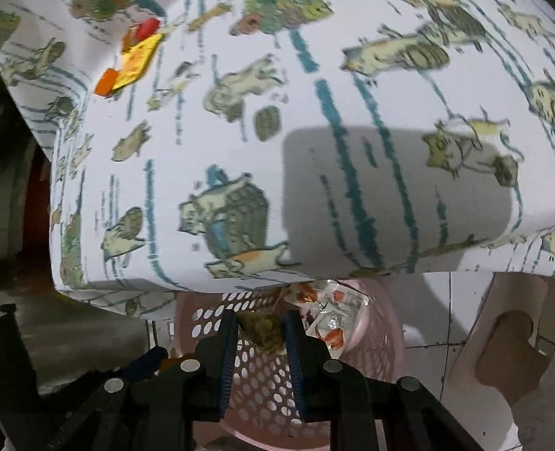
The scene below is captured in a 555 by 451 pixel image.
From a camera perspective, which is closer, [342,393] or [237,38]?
[342,393]

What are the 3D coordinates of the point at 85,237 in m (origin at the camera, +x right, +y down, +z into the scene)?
(-0.153, 0.006, 0.163)

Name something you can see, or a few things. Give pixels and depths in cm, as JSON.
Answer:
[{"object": "yellow wrapper", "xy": [137, 61], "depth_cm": 16.8}, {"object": "cloth", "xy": [345, 138], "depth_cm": 9.4}, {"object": "brownish scrap", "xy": [261, 331], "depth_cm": 11.4}]

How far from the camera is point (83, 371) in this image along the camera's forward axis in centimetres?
36.1

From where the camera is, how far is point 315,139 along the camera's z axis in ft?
0.322

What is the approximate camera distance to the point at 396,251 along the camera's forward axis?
0.286 ft

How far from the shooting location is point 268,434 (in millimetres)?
220

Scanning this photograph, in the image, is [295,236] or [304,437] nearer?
[295,236]

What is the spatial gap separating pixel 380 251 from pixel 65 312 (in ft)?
1.899

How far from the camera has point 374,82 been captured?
0.091 m

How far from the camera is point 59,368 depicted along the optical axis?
0.309 meters

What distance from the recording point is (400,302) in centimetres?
36.5

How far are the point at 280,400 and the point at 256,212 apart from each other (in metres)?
0.300

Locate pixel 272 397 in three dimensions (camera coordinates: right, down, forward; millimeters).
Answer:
(-4, 232, 289)

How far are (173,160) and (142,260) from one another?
2.30 inches

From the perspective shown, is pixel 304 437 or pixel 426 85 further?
pixel 304 437

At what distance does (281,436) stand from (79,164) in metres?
0.362

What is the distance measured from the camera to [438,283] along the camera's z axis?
1.128ft
